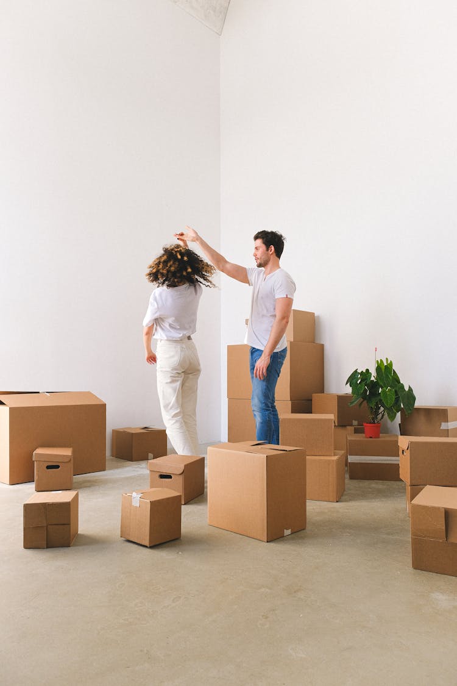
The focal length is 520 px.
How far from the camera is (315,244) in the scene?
4.27 metres

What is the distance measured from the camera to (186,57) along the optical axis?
4891 mm

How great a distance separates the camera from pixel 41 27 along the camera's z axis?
3828 mm

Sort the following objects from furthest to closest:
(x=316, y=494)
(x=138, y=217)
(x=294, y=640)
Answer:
(x=138, y=217) > (x=316, y=494) > (x=294, y=640)

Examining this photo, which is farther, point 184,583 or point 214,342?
point 214,342

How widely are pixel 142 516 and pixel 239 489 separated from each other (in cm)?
37

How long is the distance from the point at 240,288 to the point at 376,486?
8.06 ft

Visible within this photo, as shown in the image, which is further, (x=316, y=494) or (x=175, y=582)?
(x=316, y=494)

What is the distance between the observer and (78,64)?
4.05m

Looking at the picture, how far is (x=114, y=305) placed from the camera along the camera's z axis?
13.7 ft

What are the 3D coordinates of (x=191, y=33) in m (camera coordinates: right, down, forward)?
(-0.35, -2.91, 4.94)

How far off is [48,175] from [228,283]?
188cm

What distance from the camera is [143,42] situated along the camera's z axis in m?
4.52

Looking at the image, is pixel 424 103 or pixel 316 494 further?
pixel 424 103

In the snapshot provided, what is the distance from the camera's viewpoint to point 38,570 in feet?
5.34

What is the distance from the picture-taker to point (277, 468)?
6.24 feet

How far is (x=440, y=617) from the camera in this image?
1306 millimetres

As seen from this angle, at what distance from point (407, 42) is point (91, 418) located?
3.40 metres

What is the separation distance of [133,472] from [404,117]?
3072mm

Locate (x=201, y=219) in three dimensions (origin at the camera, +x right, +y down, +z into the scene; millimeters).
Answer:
(-253, -1147, 4891)

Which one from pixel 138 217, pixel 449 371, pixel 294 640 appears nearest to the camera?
pixel 294 640

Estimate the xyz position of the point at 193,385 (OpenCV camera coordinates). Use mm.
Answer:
(-201, 245, 3010)

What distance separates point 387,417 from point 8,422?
2498 mm
